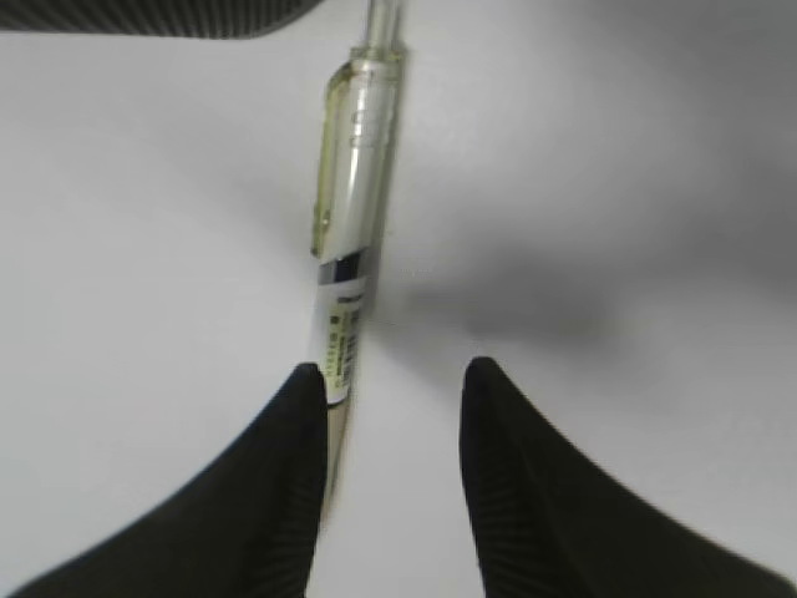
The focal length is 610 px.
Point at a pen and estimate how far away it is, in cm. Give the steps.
Pixel: (351, 238)
Edges: (311, 250), (378, 259)
Size in the image = sqrt((378 - 311)^2 + (259 - 250)^2) = 68 px
Physical size: about 1.5 cm
Distance = focal length * physical size / size in the image = 610 * 1.5 / 68 = 13.5 cm
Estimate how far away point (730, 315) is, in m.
0.124
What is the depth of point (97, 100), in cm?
14.0
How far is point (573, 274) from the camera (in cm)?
12.9
